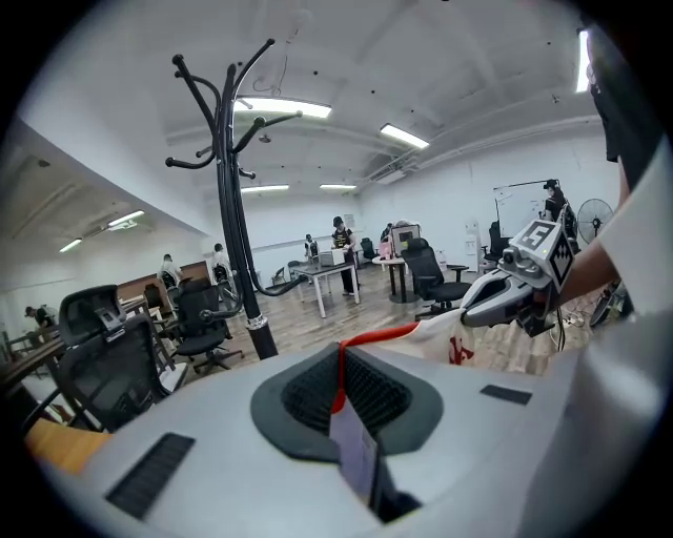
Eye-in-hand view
[request] how far is it the spot at pixel (311,309) to the spot at pixel (449,144)
Report lengths in cm. Just the number.
[reply] 484
[request] distance from camera to the spot at pixel (311,309) in cm? Just the number.
[reply] 290
[request] Tell me which of the spot at pixel (205,314) and the spot at pixel (449,144) is more distant from the lens.
[reply] spot at pixel (449,144)
[request] I want to know how far the spot at pixel (432,272) is from the camera. Report lengths in cm. Just the number.
[reply] 185
